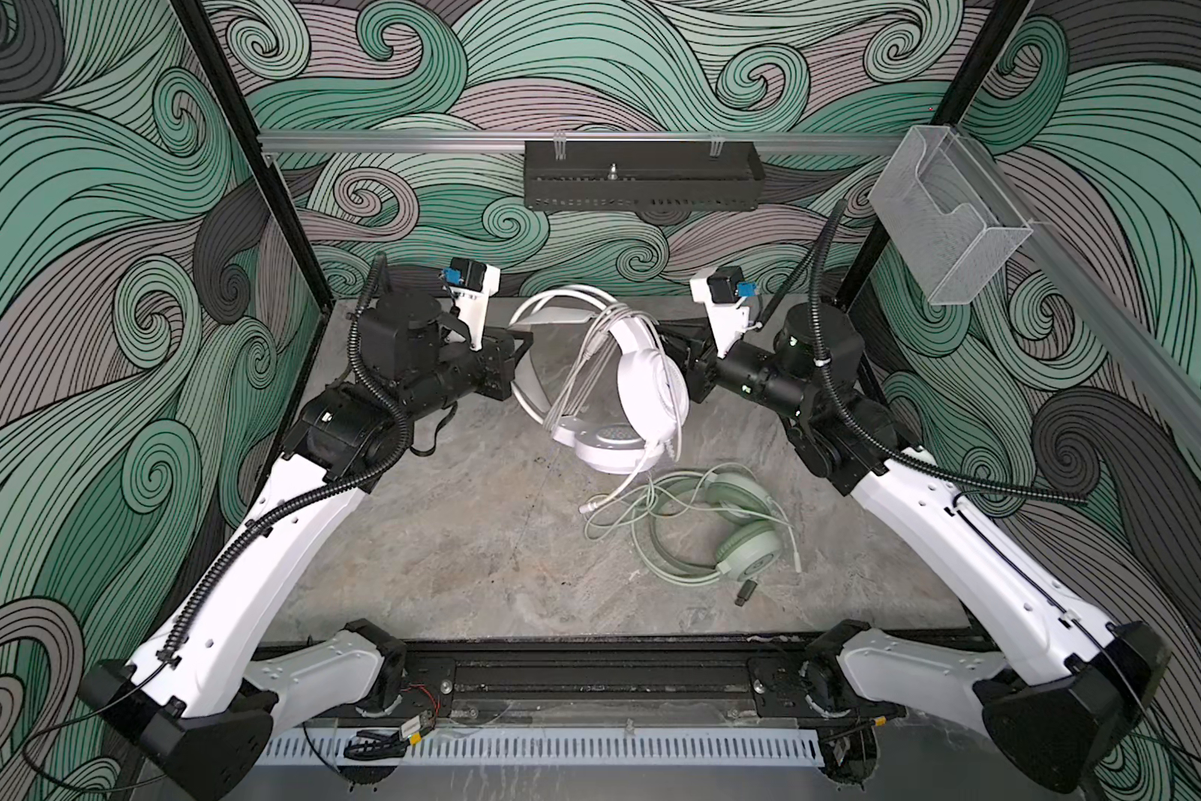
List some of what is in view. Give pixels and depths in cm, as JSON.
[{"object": "black perforated metal tray", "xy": [651, 179], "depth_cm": 97.7}]
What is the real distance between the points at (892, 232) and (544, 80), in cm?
66.7
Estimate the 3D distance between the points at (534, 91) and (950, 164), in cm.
70.4
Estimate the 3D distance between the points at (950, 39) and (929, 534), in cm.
82.9
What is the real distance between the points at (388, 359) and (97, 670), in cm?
28.6
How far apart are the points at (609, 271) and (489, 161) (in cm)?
36.5
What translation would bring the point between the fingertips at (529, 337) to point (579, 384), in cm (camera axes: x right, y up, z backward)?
5.9, -5.2, 7.8
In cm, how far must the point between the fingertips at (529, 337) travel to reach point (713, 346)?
21.8
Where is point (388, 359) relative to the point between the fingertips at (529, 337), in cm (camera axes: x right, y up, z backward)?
-10.8, -2.1, 20.2
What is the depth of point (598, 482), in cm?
96.3
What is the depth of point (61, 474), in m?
0.620
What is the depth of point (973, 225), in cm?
75.1
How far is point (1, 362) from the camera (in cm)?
54.9
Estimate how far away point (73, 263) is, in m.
0.635
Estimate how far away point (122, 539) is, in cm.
70.7
